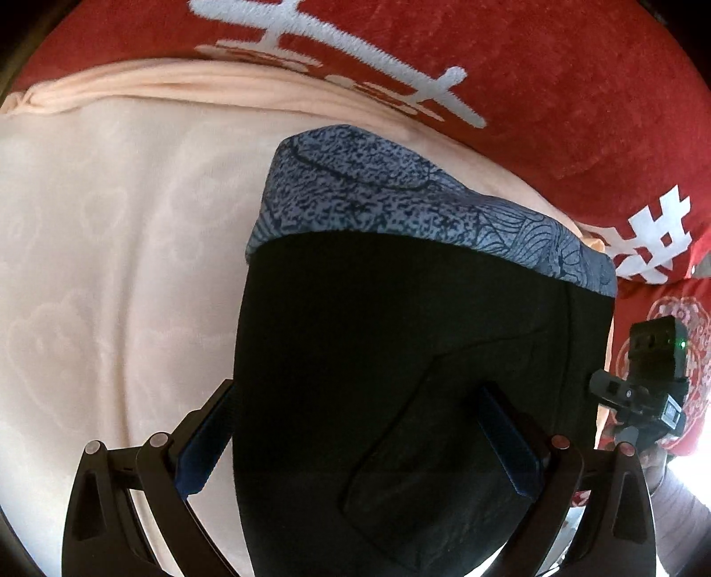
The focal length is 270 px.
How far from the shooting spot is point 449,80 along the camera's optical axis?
0.288 ft

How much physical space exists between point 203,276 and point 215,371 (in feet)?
0.147

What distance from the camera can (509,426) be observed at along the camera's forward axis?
7.6 centimetres

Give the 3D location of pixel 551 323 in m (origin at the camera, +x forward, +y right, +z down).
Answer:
(0.119, 0.103, 0.012)

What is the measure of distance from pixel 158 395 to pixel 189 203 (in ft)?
0.308

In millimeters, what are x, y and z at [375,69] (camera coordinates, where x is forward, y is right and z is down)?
(87, 8, -100)

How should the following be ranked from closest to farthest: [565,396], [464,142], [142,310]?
[142,310] → [565,396] → [464,142]

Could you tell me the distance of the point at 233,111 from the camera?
118 mm

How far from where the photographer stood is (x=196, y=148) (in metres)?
0.111

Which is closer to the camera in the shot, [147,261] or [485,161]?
[147,261]

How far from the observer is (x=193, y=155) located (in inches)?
4.34

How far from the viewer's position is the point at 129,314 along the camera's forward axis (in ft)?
0.315

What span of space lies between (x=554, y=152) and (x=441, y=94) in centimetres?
9.1

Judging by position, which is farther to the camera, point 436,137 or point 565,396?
point 436,137

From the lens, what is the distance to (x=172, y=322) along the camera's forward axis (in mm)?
106

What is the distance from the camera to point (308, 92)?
11.9 centimetres

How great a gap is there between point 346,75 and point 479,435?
0.566 ft

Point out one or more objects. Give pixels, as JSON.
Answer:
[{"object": "blue-grey patterned band", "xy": [377, 199]}, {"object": "peach sheet", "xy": [111, 266]}, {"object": "black pants", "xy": [400, 319]}]
